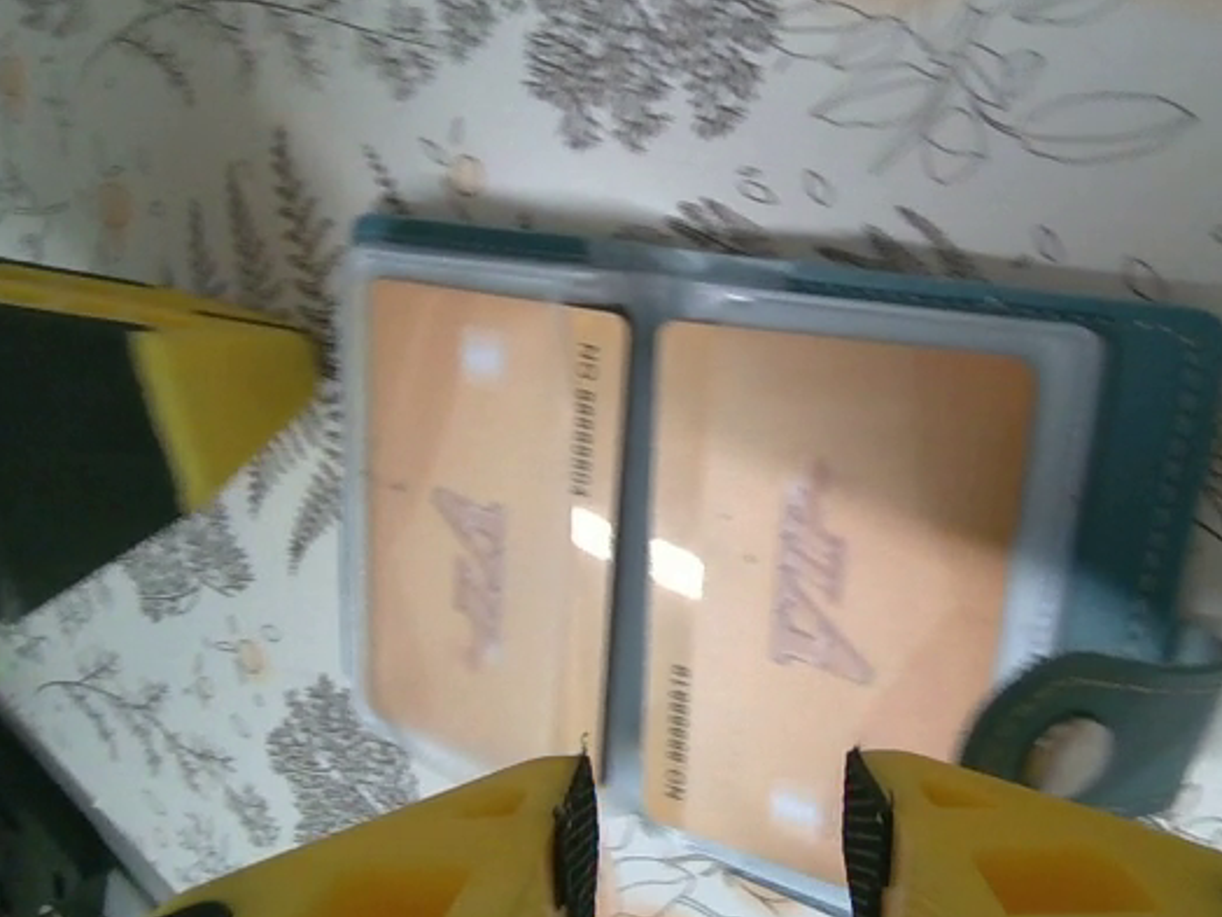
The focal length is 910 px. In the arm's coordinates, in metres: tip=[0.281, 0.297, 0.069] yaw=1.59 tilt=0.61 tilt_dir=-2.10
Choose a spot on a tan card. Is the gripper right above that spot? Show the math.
Tan card: pixel (836, 477)
Going straight down, the gripper lands at: (879, 655)
Error right in the image: about -0.005 m
Error up in the image: about 0.026 m
Image right, in the arm's axes = (cos(yaw), sin(yaw)) = (cos(1.59), sin(1.59)) = (-0.019, 1.000)
Image up, in the arm's axes = (-sin(yaw), cos(yaw)) = (-1.000, -0.019)
Move = error right * image right + error up * image up = -0.005 * (-0.019, 1.000) + 0.026 * (-1.000, -0.019) = (-0.026, -0.005) m
New position = tip + move = (0.281, 0.297) + (-0.026, -0.005) = (0.255, 0.292) m
Distance to move = sqrt((-0.026)^2 + (-0.005)^2) = 0.026 m
Lined up (within 0.02 m)? 0.026 >= 0.02, so no
